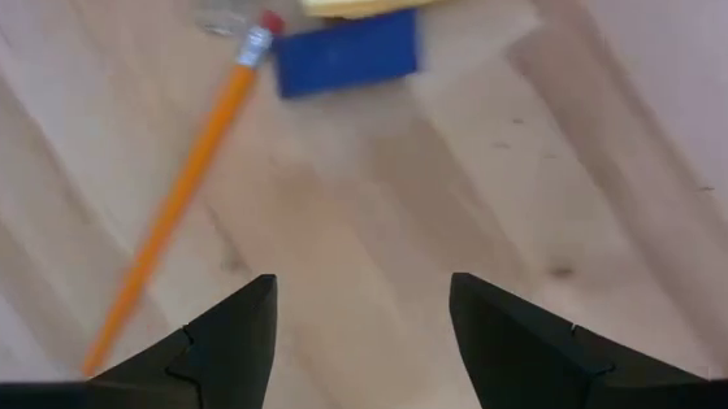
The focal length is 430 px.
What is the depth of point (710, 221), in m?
0.13
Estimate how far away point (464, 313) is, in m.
0.10
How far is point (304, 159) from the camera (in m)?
0.15
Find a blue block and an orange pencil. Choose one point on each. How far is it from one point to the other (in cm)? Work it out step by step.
Blue block: pixel (358, 52), depth ≈ 13.7 cm
Orange pencil: pixel (265, 30), depth ≈ 14.7 cm
Offset in the image plane ≈ 3.4 cm
Depth offset = 14.7 - 13.7 = 1.0 cm
Distance = √(offset in the image plane² + depth offset²) = √(3.4² + 1.0²) = 3.5 cm
